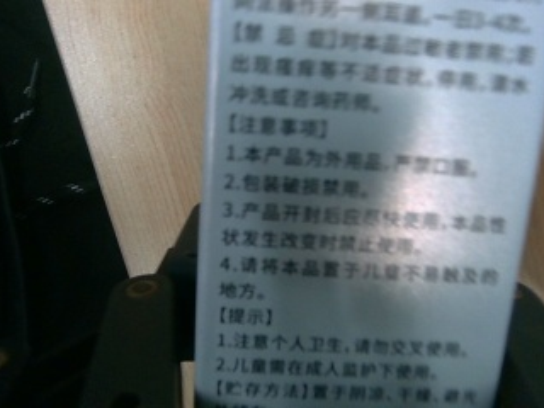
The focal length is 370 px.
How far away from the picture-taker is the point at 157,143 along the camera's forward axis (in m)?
0.12

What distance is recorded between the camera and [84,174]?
0.16 meters

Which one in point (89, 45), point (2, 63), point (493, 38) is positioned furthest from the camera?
point (2, 63)

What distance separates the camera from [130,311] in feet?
0.23

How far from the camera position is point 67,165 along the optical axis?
6.43 inches

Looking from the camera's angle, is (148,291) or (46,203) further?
(46,203)

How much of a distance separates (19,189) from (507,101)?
0.596ft

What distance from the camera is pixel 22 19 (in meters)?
0.15

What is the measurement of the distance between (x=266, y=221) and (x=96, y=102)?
0.10m

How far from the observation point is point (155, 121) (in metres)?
0.12

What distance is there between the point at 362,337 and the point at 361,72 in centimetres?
4.0

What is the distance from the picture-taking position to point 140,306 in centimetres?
7.3

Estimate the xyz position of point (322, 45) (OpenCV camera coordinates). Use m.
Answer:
(0.007, -0.022, 0.052)

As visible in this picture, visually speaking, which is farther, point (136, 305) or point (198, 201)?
point (198, 201)

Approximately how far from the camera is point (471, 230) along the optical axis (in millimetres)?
56

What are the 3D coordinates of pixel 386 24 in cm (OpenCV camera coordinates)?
(1.6, -2.5, 5.1)

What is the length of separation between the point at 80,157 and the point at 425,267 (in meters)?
0.16
